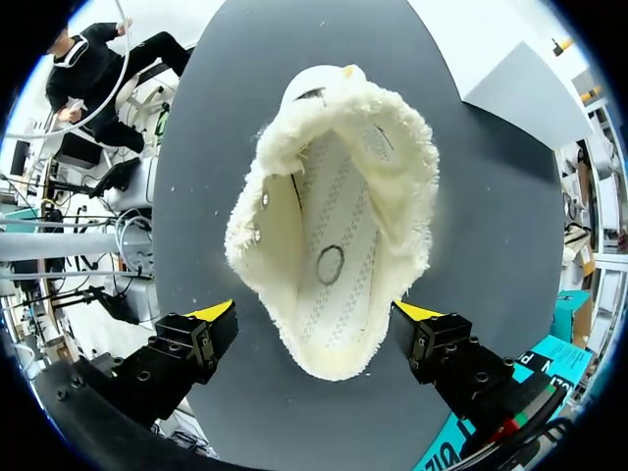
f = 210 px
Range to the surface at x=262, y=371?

7.2 in

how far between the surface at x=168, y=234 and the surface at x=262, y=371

7.1 in

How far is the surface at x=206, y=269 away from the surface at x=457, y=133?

12.2 in

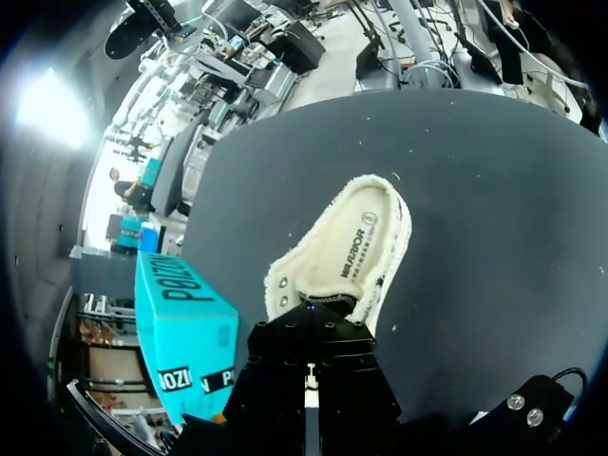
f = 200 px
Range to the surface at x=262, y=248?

12.4 in

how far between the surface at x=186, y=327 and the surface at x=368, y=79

45.8 in

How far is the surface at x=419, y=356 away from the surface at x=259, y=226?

11.7 in

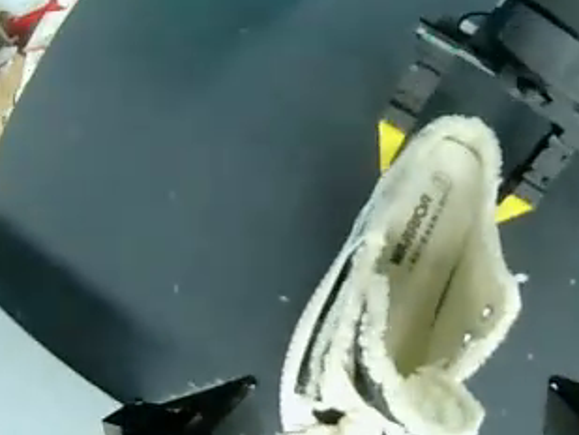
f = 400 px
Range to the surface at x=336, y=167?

11.4 in

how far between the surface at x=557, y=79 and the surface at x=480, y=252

4.5 in

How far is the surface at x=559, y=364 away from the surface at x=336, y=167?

9.6 in

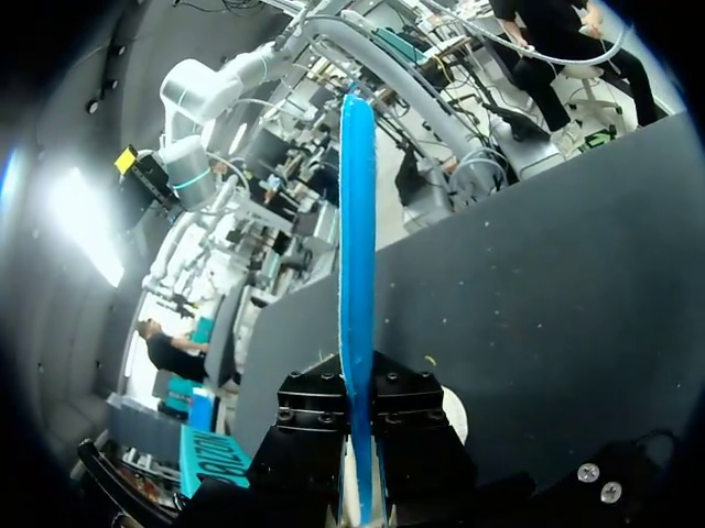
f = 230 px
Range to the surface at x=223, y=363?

39.6 in

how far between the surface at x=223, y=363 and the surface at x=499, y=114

67.2 in

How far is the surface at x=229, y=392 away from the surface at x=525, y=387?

53.9 in

